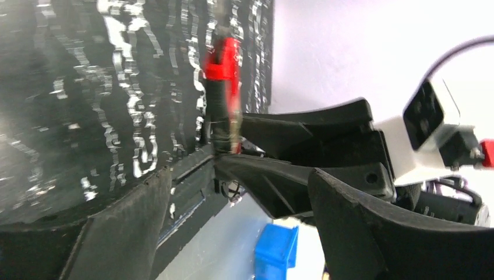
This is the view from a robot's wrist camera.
> whats the distance to the red-and-black utility knife from the gripper fingers
Answer in a sentence.
The straight-line distance between the gripper tips and the red-and-black utility knife is 5.8 centimeters.
